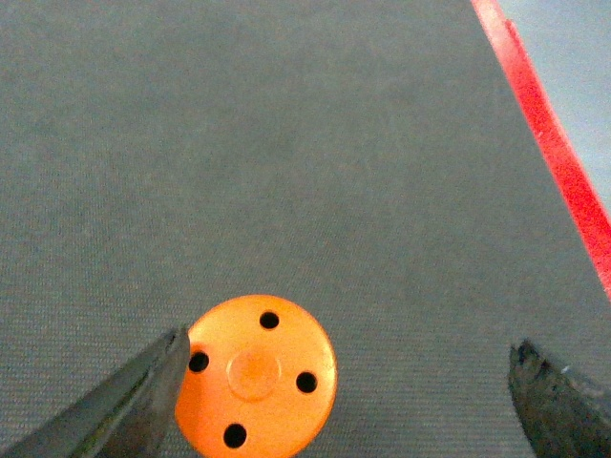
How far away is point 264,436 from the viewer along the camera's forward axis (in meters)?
0.091

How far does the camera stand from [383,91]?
321mm

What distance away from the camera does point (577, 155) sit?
27.0 cm

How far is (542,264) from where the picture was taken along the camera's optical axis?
231 millimetres

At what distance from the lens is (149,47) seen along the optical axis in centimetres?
33.1

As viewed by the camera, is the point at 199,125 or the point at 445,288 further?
the point at 199,125

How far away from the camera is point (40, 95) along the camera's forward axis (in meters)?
0.284

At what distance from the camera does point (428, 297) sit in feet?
0.698

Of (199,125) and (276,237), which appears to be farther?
(199,125)

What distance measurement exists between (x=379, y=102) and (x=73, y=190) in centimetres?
23.1

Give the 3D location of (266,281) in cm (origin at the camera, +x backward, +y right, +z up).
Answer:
(-21.1, -2.5, -2.4)

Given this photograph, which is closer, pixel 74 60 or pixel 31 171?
pixel 31 171

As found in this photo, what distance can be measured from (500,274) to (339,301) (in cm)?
9.9

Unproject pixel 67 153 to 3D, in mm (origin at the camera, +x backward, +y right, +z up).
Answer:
(-254, -163, 57)

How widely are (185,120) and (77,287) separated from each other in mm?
141

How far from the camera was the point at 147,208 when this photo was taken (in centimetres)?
23.2

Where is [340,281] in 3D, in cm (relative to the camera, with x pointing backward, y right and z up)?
(-21.4, 1.6, -2.4)

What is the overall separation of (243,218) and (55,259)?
10.5 centimetres

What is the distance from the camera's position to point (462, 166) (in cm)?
27.5

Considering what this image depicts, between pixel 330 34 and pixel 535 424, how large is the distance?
37.0cm

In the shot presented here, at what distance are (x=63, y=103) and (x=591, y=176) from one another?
0.381 metres

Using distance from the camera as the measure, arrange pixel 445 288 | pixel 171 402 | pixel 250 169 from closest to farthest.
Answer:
pixel 171 402, pixel 445 288, pixel 250 169

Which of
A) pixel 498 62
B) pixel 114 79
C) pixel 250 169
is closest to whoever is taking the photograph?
pixel 250 169
